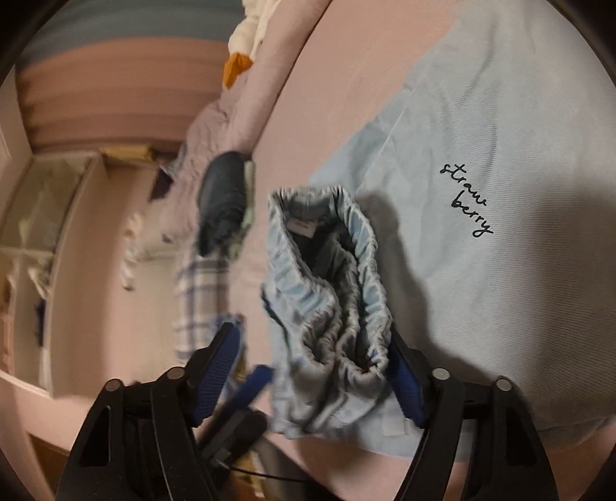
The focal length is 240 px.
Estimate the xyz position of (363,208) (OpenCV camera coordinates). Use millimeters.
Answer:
(35, -35, 145)

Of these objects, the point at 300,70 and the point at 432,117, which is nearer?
the point at 432,117

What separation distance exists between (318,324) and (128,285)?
144.6 cm

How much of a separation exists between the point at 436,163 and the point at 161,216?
108.4 cm

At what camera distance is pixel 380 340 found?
96 millimetres

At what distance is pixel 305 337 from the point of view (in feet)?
0.334

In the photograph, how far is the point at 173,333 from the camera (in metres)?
0.746

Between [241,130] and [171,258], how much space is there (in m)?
0.951

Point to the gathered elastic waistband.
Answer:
(327, 278)

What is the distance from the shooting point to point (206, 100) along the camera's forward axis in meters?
1.080

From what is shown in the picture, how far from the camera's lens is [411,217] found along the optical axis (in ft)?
0.380

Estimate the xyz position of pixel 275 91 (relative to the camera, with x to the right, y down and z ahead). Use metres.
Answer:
(-0.072, -0.369, 0.408)

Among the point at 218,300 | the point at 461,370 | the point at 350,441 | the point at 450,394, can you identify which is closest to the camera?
the point at 450,394

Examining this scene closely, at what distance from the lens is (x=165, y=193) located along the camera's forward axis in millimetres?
1151

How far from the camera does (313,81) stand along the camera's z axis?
267 mm

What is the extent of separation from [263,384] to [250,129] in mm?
542

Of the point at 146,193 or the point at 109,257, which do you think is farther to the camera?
the point at 146,193

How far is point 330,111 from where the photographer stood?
21.7 centimetres
